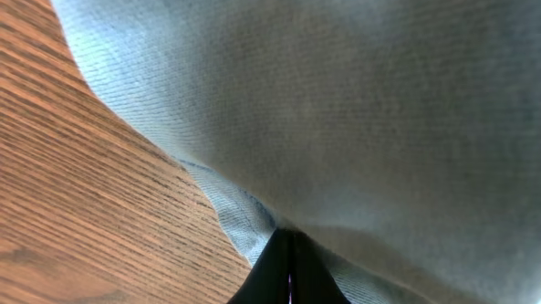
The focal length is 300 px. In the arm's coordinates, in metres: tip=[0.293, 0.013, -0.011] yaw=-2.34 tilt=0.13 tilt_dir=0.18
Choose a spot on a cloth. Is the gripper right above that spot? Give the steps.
Cloth: pixel (359, 102)
Going straight down, the gripper lands at: (290, 242)
Error right in the picture: about 0.018 m
Error up in the picture: about 0.048 m
Picture right, in the arm's axes = (cos(yaw), sin(yaw)) = (cos(-2.34), sin(-2.34)) = (-0.696, -0.718)
Picture up, in the arm's axes = (-sin(yaw), cos(yaw)) = (0.718, -0.696)
Move = error right * picture right + error up * picture up = 0.018 * (-0.696, -0.718) + 0.048 * (0.718, -0.696) = (0.022, -0.046) m
New position = tip + move = (0.293, 0.013) + (0.022, -0.046) = (0.315, -0.033) m
Distance to move = sqrt(0.022^2 + (-0.046)^2) = 0.051 m
Lined up (within 0.02 m)? 0.051 >= 0.02, so no
